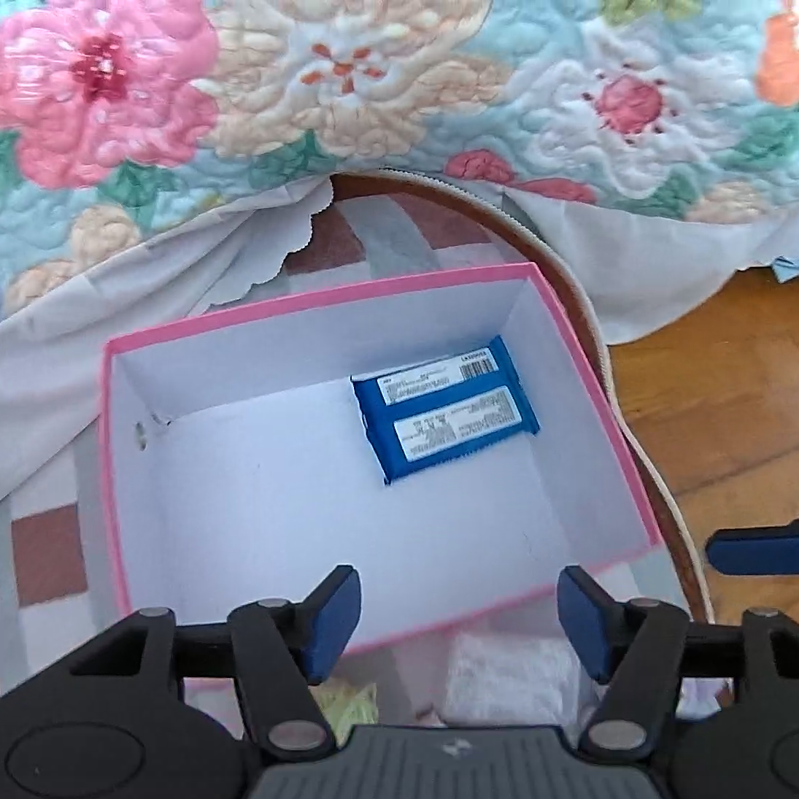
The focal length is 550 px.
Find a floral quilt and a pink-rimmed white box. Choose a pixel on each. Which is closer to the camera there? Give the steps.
Floral quilt: at (138, 133), depth ≈ 23.3 cm
Pink-rimmed white box: at (243, 479), depth ≈ 37.0 cm
Comparison: 23.3 < 37.0
Closer to the camera: floral quilt
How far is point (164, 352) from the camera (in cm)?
30.5
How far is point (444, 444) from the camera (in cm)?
39.2
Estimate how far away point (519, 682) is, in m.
0.32
